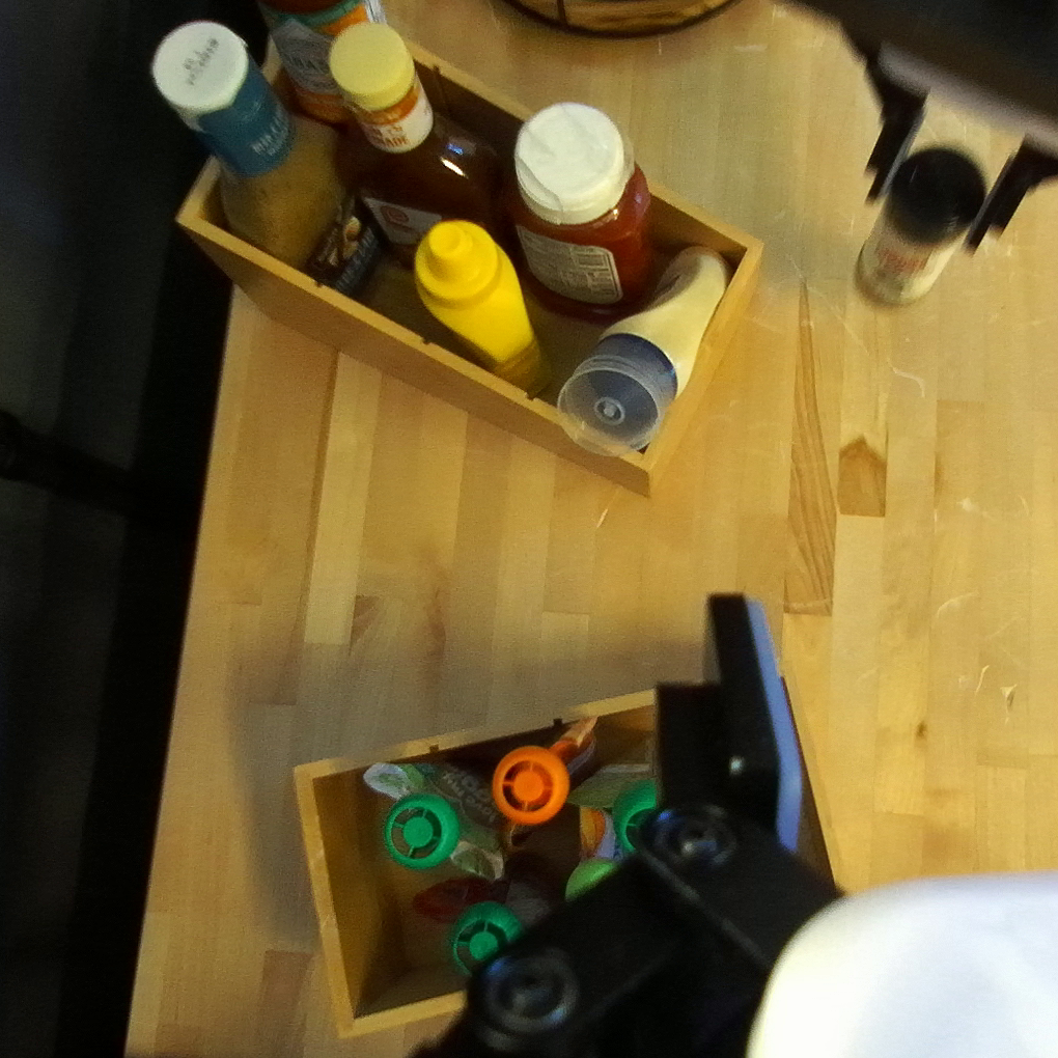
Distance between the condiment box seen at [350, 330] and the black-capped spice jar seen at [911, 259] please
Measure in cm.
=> 30.2
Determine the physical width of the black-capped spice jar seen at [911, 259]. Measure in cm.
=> 4.2
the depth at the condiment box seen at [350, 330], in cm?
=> 60.8
